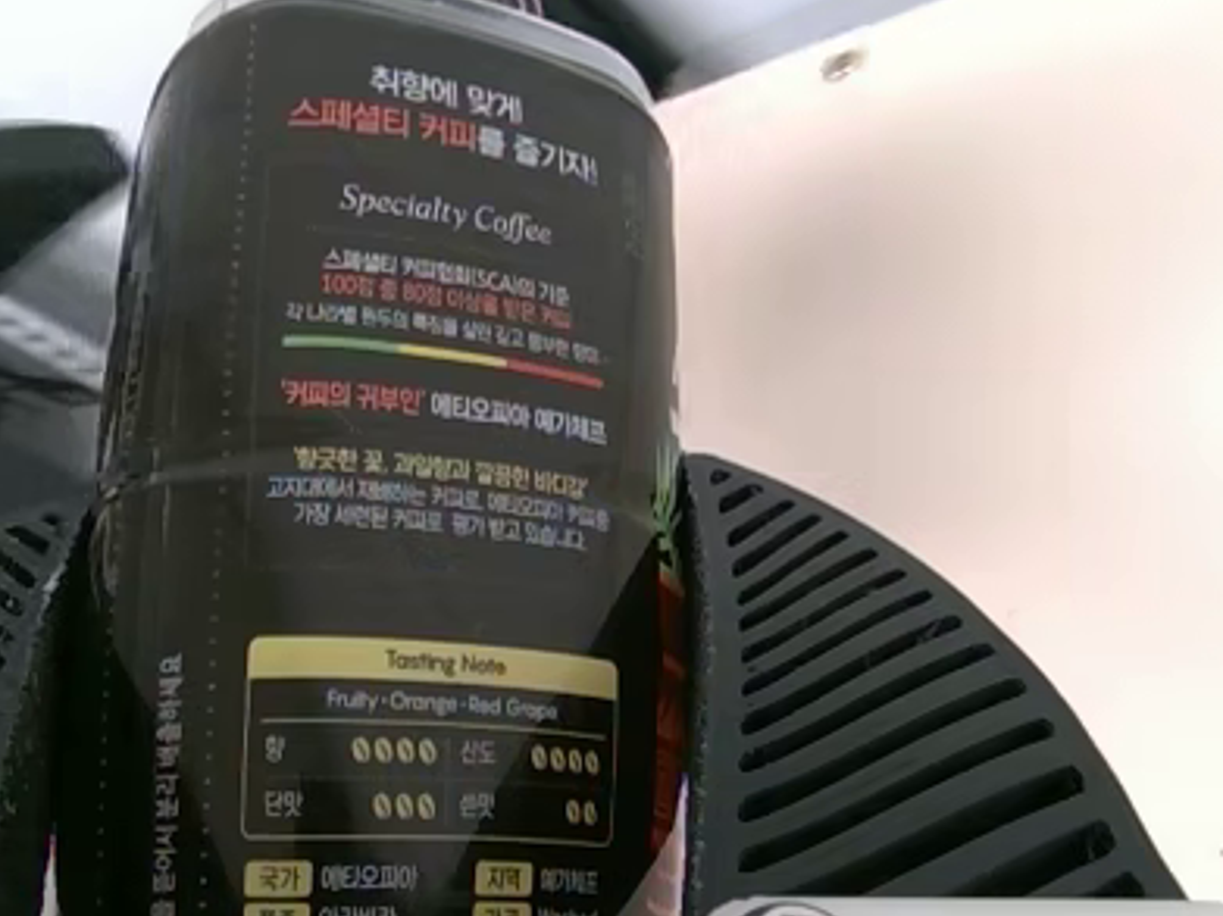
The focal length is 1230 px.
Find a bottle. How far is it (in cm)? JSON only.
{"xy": [367, 754], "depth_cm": 9.4}
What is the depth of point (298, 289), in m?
0.103
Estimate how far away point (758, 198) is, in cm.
52.4
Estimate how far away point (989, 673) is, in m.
0.090
